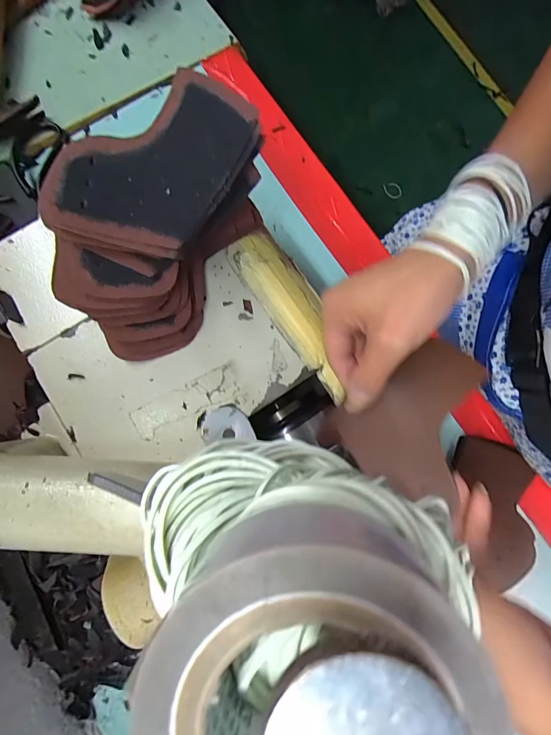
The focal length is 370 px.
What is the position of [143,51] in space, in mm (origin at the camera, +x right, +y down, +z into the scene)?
(-166, -398, 468)

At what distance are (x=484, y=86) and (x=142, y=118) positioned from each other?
60.38 inches

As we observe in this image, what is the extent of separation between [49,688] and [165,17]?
76.8 cm

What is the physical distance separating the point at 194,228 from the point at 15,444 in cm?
18.9

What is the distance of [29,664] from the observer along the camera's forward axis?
348 mm

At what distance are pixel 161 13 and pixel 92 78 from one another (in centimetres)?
12.3

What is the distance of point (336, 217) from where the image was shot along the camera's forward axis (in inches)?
17.85

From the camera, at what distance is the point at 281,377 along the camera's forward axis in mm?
279

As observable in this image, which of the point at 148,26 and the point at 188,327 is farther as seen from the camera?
the point at 148,26

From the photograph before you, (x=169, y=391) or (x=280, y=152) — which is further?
(x=280, y=152)

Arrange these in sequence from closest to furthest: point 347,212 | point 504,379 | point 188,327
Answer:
point 188,327 < point 504,379 < point 347,212

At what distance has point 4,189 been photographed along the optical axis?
43.8 cm

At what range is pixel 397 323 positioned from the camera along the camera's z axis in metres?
0.219

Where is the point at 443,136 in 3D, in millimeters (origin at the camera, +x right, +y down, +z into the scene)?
(660, -909, 1460)

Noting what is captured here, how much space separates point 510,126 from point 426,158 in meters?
1.545

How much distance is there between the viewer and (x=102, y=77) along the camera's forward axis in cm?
47.4

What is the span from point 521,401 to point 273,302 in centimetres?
22.7

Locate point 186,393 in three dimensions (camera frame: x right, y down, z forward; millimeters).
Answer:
(-66, 20, 276)

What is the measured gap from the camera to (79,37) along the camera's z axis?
47.3 cm

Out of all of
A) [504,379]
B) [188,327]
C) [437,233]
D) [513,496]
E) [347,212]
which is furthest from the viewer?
[347,212]

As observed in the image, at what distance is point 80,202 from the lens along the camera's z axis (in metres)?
0.232

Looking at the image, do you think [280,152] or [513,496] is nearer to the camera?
[513,496]

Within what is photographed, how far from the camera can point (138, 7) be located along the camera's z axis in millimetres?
480
